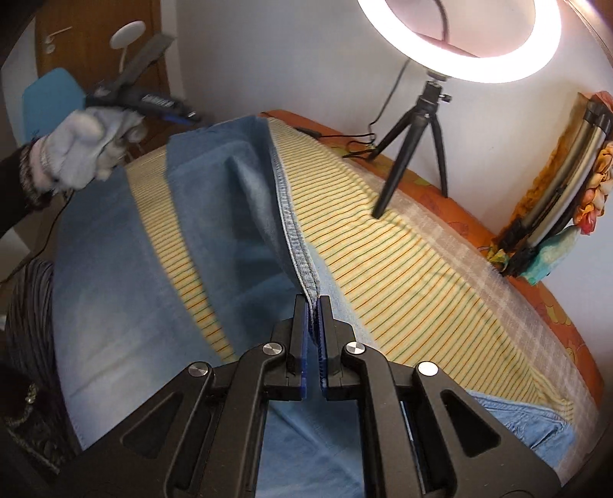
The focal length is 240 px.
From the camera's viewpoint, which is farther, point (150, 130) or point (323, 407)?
point (150, 130)

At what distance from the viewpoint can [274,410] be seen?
0.15m

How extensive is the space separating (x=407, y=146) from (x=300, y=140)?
219mm

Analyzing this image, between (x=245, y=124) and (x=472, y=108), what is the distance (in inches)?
17.72

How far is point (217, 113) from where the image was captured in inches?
33.75

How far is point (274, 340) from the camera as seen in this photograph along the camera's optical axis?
8.6 cm

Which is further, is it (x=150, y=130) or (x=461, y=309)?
(x=150, y=130)

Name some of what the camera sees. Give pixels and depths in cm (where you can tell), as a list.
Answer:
- yellow striped blanket (402,268): 24.9 cm
- blue denim pants (245,215)

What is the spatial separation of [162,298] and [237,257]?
9.4 cm

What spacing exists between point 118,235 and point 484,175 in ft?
1.79

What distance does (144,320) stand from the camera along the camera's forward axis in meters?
0.19

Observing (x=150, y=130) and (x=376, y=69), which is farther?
(x=150, y=130)

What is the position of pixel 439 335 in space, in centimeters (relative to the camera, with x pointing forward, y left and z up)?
(20.0, -13.4, -9.4)

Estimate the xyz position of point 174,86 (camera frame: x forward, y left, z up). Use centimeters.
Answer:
(112.3, 86.9, 102.6)

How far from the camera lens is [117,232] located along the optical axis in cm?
25.7

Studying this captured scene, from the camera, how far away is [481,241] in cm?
29.5

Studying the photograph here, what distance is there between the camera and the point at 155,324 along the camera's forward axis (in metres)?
0.19

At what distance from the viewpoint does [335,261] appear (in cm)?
25.1
